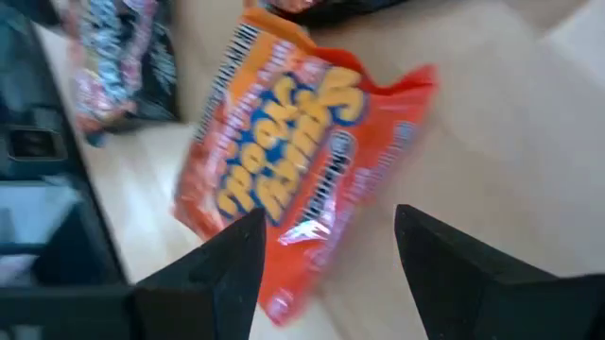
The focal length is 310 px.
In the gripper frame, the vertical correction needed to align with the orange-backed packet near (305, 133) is 1 inch up.
